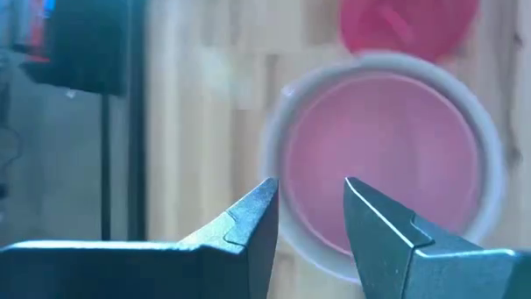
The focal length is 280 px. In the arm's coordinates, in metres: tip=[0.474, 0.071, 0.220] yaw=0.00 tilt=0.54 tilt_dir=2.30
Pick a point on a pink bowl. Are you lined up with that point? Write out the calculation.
Pink bowl: at (385, 159)
Going straight down, the gripper lands at: (366, 170)
Gap right in the image ~ 0.021 m
Gap up in the image ~ 0.012 m
Image right, in the arm's axes = (cos(yaw), sin(yaw)) = (cos(0.00), sin(0.00)) = (1.000, 0.000)
Image up, in the arm's axes = (-sin(yaw), cos(yaw)) = (0.000, 1.000)
Move = gap right * image right + gap up * image up = 0.021 * (1.000, 0.000) + 0.012 * (0.000, 1.000) = (0.021, 0.012) m
Goal = tip + move = (0.474, 0.071) + (0.021, 0.012) = (0.495, 0.083) m
Length of the move = sqrt(0.021**2 + 0.012**2) = 0.024 m
Lined up (within 0.02 m)? 0.024 >= 0.02, so no
